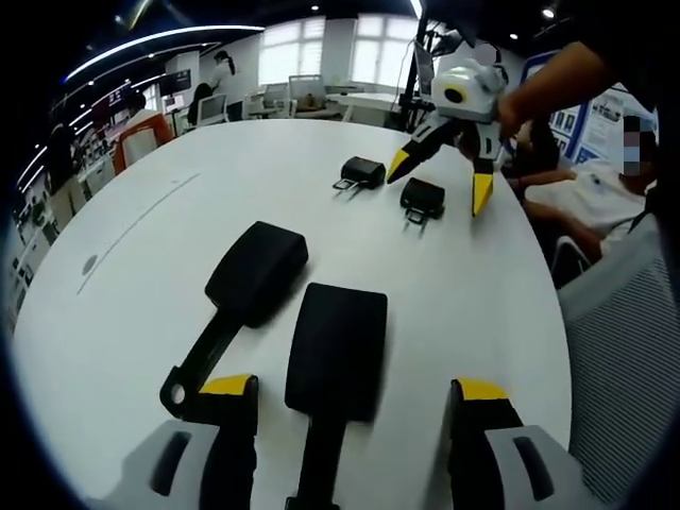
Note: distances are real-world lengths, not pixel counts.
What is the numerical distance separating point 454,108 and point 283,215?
0.24 m

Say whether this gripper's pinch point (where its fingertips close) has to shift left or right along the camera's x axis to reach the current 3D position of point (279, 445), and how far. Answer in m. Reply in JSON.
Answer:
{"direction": "left", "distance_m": 0.043}

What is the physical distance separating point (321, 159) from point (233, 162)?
0.17 meters

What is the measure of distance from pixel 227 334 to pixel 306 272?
80 millimetres

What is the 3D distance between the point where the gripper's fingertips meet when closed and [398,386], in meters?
0.03

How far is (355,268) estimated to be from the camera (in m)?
0.19

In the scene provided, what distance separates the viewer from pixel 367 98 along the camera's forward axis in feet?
4.61

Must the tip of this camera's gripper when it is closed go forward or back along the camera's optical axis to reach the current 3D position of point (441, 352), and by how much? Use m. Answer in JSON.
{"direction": "forward", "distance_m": 0.028}

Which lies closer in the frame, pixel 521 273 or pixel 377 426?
pixel 377 426

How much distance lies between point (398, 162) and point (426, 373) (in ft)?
0.81

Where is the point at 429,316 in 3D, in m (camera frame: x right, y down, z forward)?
(0.060, 0.031, 0.163)

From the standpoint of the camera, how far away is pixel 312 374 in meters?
0.10

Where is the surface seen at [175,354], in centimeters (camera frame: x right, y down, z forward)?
(-12.7, 5.8, 12.1)

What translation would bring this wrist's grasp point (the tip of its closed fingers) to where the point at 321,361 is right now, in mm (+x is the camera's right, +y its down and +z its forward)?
(-19, -14, -6)

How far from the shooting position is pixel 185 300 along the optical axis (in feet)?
0.50

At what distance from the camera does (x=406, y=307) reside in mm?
168

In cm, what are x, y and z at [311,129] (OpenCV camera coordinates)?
(-10.8, -40.4, 52.5)

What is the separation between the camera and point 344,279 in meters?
0.18

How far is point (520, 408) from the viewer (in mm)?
111

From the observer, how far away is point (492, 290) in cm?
18.6

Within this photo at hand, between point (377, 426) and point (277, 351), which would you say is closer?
point (377, 426)

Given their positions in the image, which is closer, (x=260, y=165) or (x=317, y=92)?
(x=260, y=165)

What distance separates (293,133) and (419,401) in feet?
2.00

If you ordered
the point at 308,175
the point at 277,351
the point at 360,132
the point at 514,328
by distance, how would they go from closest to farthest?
the point at 277,351, the point at 514,328, the point at 308,175, the point at 360,132

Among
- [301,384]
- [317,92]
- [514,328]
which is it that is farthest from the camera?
[317,92]

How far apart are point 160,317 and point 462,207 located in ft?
1.23

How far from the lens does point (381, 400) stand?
4.76 inches
